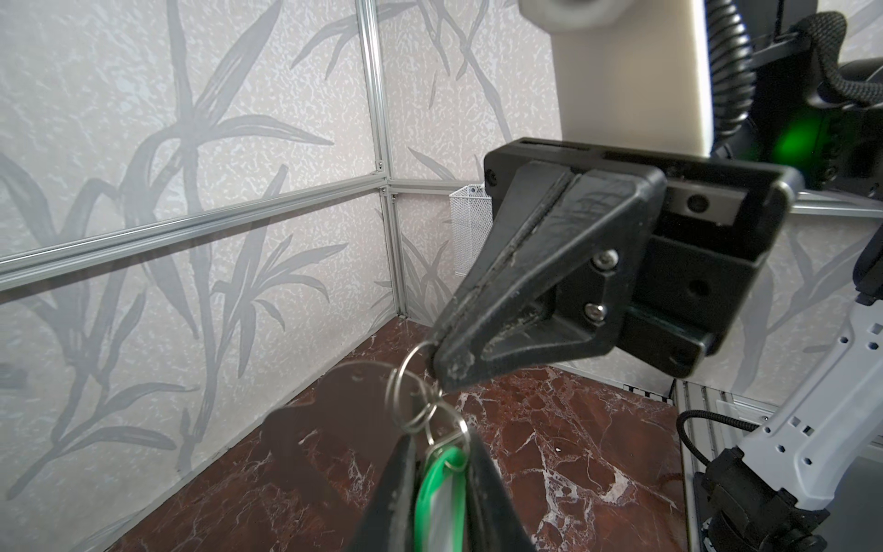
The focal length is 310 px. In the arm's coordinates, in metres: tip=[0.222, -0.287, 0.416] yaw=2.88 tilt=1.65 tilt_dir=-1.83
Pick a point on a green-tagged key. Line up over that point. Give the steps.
Green-tagged key: at (437, 488)
Spot straight below the gripper: below the picture
Gap right in the picture ≈ 0.000 m
Gap up in the picture ≈ -0.013 m (as if seen from straight overhead; perspective puts the point's pixel above the landing spot)
Picture right, in the arm's axes = (cos(yaw), sin(yaw)) = (cos(2.88), sin(2.88)) = (-0.966, 0.259)
Picture up, in the arm's axes = (-sin(yaw), cos(yaw)) = (-0.259, -0.966)
Move = gap right × picture right + gap up × picture up = 0.000 × (-0.966, 0.259) + (-0.013) × (-0.259, -0.966) = (0.003, 0.013) m
New position = tip + move = (0.222, -0.287) + (0.003, 0.013) = (0.225, -0.274) m
Length of the move = √(0.003² + 0.013²) = 0.013 m
Lined up to begin with (within 0.02 m)? 0.013 < 0.02, so yes
